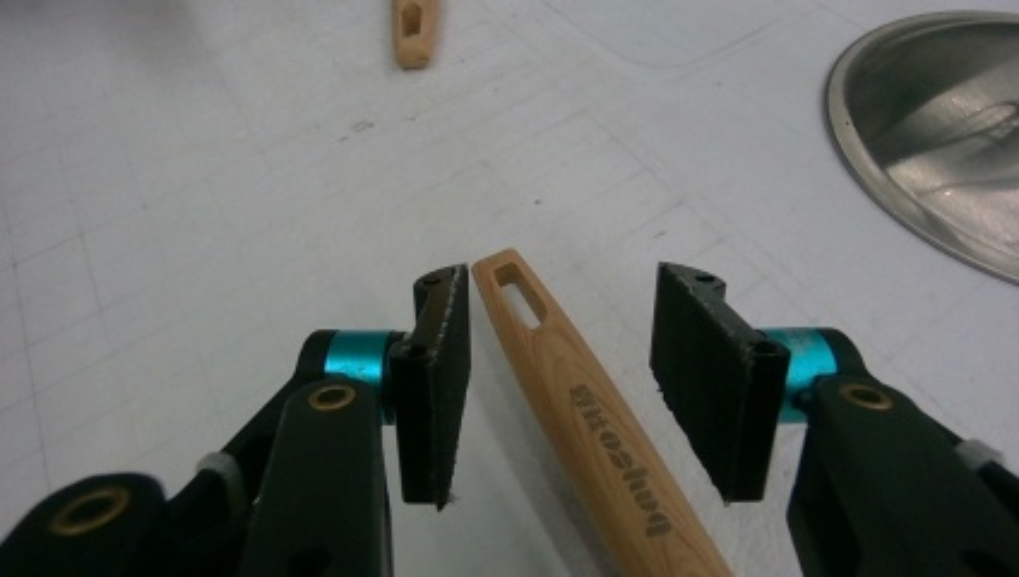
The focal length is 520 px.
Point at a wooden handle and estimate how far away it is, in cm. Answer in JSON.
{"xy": [659, 544], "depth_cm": 11.7}
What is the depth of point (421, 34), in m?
0.225
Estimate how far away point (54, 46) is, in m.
0.259
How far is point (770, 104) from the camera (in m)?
0.209
